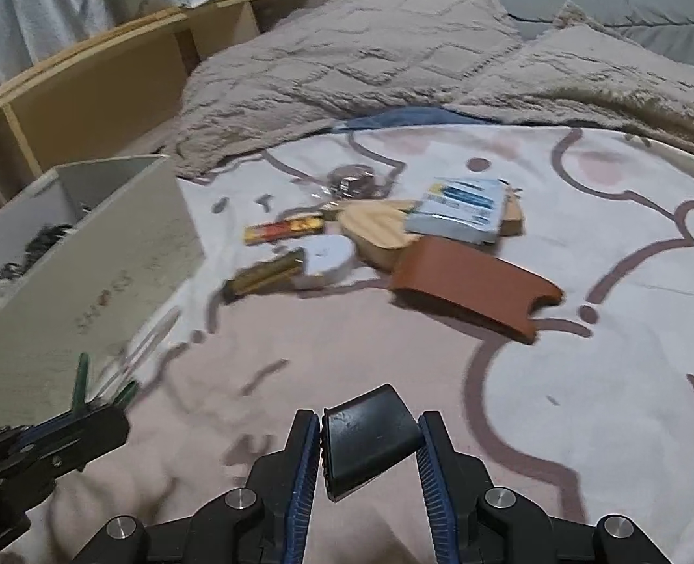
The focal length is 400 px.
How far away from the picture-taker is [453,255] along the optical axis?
0.844 ft

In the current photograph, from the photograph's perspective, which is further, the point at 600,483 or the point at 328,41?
the point at 328,41

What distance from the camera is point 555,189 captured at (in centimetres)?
32.8

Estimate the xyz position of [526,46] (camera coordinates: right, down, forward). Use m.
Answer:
(0.303, -0.423, 0.567)

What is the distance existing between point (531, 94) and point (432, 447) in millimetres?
477

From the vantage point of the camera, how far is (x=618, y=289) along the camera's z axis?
22.4 centimetres

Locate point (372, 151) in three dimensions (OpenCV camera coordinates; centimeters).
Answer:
(2.9, -15.7, 46.8)

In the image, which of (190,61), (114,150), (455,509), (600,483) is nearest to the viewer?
(455,509)

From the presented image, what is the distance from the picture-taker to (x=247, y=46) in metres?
0.670

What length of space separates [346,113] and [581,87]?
0.353 metres

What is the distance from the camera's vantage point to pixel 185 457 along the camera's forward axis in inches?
8.21

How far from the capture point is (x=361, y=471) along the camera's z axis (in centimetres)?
9.5

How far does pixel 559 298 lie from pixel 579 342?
3.5 cm

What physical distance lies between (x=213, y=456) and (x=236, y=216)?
0.907 feet

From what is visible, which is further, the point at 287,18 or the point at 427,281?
the point at 287,18

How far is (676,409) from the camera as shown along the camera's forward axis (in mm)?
148

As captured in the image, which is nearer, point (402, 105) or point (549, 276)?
point (549, 276)

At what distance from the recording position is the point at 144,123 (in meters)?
0.966

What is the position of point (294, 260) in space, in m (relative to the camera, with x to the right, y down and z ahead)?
(-0.040, -0.017, 0.306)

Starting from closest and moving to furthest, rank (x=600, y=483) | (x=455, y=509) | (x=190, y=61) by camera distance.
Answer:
1. (x=455, y=509)
2. (x=600, y=483)
3. (x=190, y=61)

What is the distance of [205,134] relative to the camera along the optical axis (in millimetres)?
557

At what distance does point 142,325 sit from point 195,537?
301 mm

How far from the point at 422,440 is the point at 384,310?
167 mm
